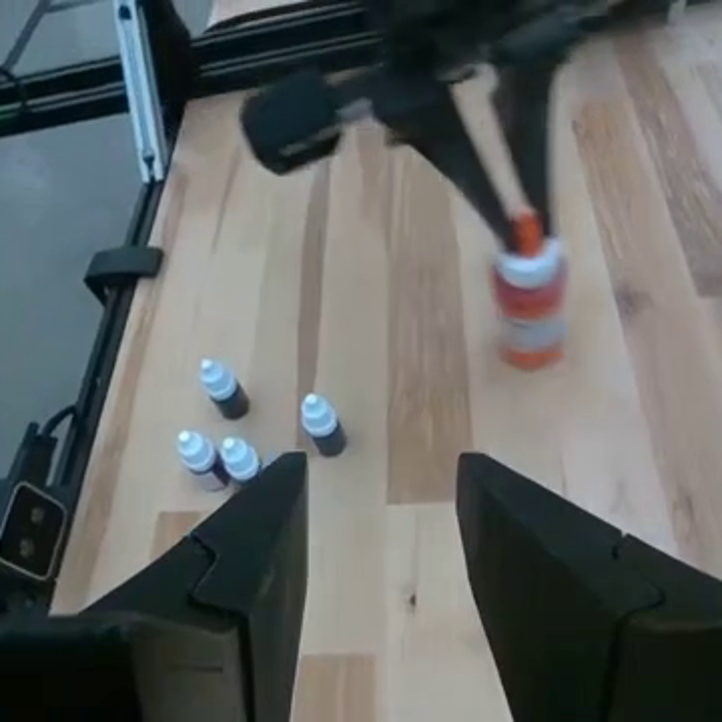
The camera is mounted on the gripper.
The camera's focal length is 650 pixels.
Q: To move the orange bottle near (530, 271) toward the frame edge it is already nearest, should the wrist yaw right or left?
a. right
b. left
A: b
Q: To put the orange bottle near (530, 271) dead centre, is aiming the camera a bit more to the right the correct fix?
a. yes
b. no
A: a
